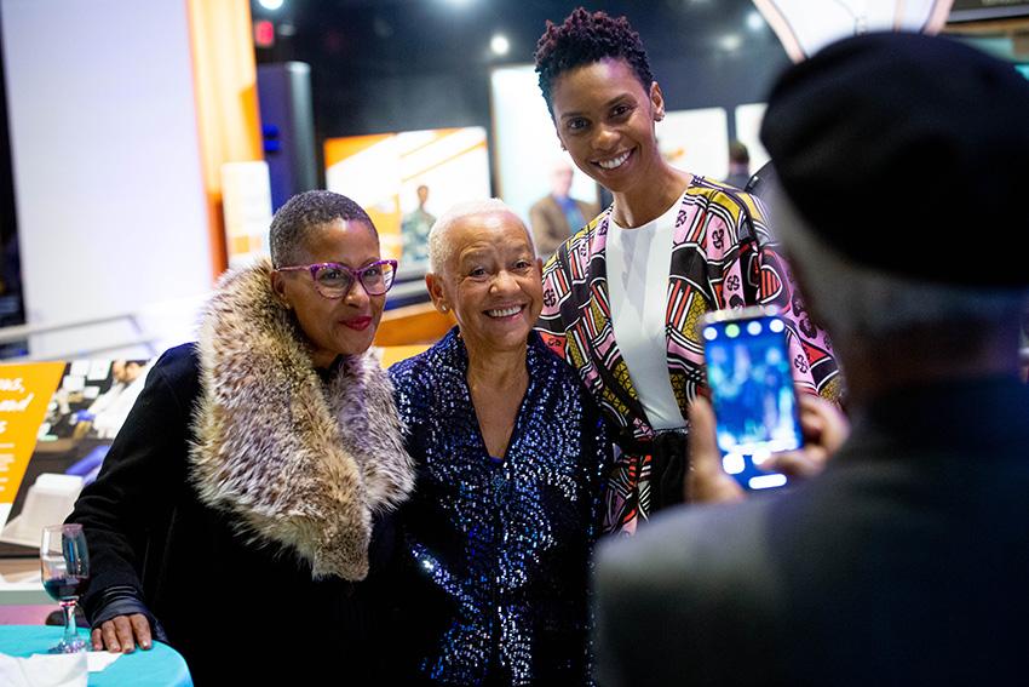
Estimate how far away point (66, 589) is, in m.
2.043
